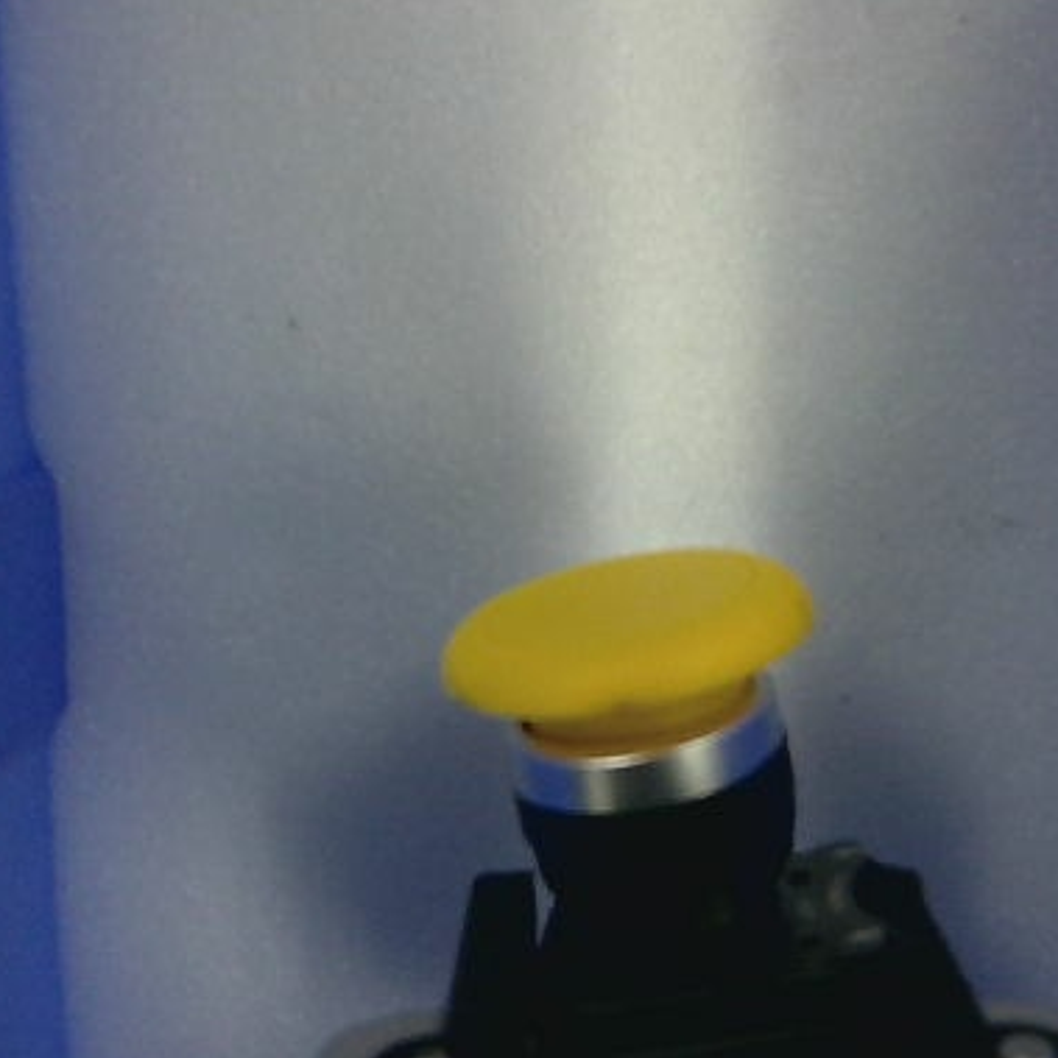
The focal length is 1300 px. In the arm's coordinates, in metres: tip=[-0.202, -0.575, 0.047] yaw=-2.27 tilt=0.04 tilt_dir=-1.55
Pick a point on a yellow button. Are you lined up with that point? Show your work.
Yellow button: at (623, 651)
Where the gripper would land: (690, 950)
Error right in the picture: about -0.008 m
Error up in the picture: about 0.042 m
Picture right, in the arm's axes = (cos(yaw), sin(yaw)) = (cos(-2.27), sin(-2.27)) = (-0.644, -0.765)
Picture up, in the arm's axes = (-sin(yaw), cos(yaw)) = (0.765, -0.644)
Move = error right * picture right + error up * picture up = -0.008 * (-0.644, -0.765) + 0.042 * (0.765, -0.644) = (0.037, -0.021) m
Target = tip + move = (-0.202, -0.575) + (0.037, -0.021) = (-0.165, -0.596) m
Length of the move = sqrt(0.037^2 + (-0.021)^2) = 0.043 m
Lined up (within 0.02 m)? 0.043 >= 0.02, so no
